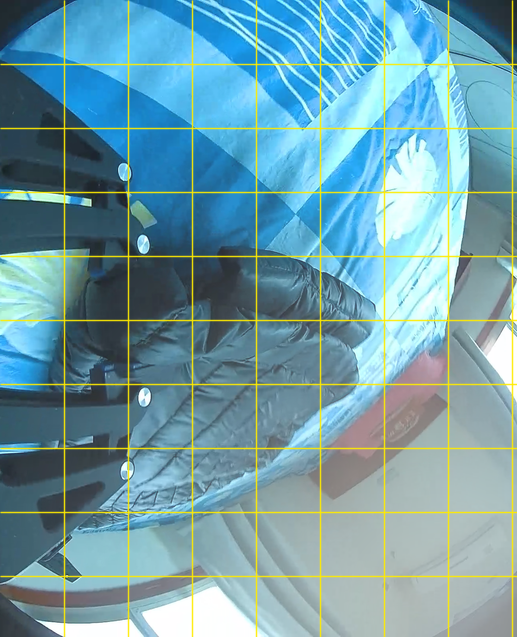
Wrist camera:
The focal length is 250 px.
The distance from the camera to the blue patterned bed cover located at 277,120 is 11.5 cm.
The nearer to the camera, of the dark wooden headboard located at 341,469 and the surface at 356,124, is the surface at 356,124.
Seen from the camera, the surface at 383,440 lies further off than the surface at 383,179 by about 104.5 cm.
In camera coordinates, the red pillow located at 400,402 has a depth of 115.6 cm.
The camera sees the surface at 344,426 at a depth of 106.0 cm.
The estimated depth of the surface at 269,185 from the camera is 14.8 cm.
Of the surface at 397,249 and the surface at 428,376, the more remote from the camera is the surface at 428,376.
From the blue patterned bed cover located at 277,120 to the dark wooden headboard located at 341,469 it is 204.4 cm.
